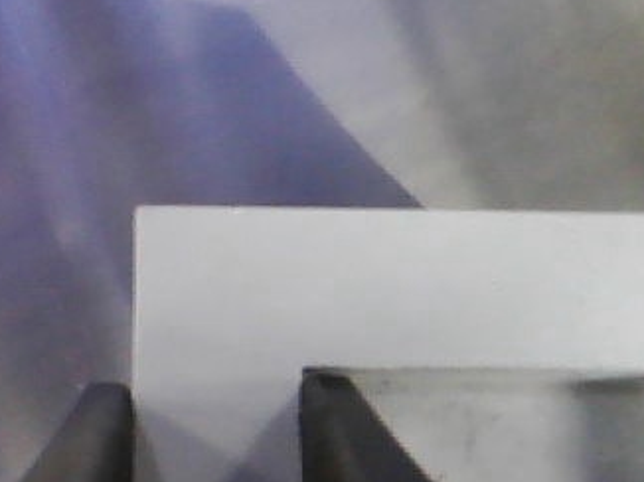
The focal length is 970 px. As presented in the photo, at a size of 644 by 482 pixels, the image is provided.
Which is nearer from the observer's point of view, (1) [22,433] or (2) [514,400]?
(2) [514,400]

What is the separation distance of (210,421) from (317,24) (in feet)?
0.419

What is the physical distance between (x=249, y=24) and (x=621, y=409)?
0.406 feet

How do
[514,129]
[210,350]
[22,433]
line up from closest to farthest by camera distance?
[210,350] < [22,433] < [514,129]

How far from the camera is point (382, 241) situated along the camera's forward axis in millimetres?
134

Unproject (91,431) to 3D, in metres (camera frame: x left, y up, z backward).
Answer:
(0.024, -0.020, -0.099)

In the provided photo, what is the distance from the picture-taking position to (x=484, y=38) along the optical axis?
9.14 inches

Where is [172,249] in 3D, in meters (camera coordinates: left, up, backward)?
(0.020, -0.001, -0.130)

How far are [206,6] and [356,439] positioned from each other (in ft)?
0.466

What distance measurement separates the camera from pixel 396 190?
223 millimetres

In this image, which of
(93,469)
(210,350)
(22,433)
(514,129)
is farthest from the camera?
(514,129)

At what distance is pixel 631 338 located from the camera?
0.438 feet

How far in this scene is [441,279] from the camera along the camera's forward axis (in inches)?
5.24

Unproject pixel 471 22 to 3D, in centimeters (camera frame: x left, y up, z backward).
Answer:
(-3.5, 5.1, -23.3)

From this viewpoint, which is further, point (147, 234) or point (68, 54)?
point (68, 54)

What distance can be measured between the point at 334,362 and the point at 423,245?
0.80 inches

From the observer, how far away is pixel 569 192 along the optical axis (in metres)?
0.232

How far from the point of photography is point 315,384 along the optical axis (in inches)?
4.64

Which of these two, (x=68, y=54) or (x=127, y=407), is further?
(x=68, y=54)

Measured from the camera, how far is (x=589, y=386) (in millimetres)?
138

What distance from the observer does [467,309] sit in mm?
132

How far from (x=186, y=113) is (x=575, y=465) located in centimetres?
11.6

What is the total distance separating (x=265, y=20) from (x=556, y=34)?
0.068 m
